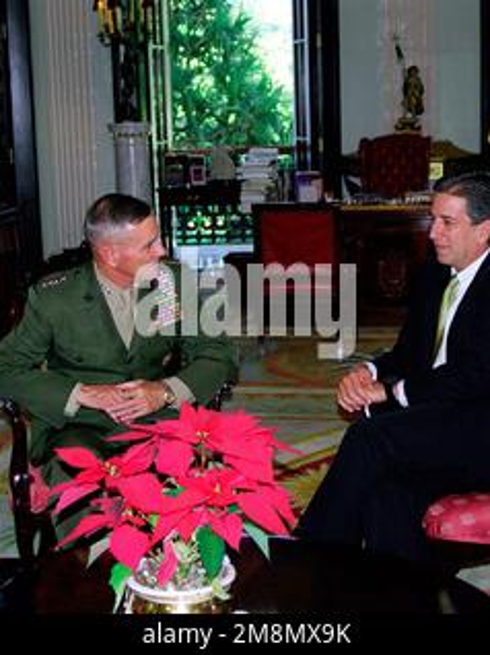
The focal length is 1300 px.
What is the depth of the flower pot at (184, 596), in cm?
239.9
